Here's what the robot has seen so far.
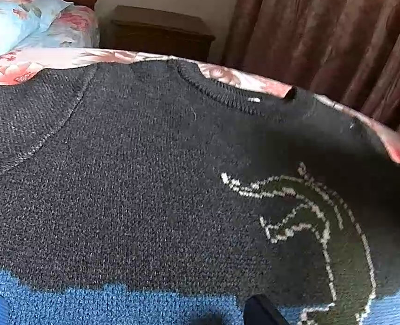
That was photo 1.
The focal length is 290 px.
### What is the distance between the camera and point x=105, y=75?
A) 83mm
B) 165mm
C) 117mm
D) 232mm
D)

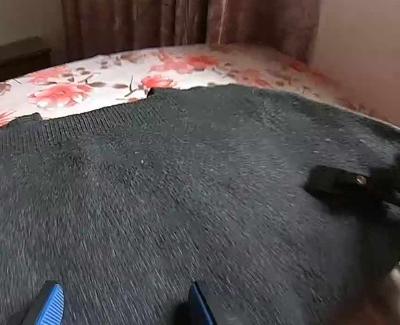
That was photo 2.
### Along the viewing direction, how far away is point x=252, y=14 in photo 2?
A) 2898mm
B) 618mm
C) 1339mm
B)

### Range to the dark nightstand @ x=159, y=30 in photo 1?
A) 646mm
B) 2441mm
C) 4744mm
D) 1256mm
D)

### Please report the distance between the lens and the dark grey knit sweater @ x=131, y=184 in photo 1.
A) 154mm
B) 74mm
A)

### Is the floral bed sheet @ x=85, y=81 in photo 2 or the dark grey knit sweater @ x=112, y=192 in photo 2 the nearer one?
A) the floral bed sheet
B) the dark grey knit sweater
B)

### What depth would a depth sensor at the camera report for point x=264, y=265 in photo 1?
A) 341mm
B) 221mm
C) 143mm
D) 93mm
C)

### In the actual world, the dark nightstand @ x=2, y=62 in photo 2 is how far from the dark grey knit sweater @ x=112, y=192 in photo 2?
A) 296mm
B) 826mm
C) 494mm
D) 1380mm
D)

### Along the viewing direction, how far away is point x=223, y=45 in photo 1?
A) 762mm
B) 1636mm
B)

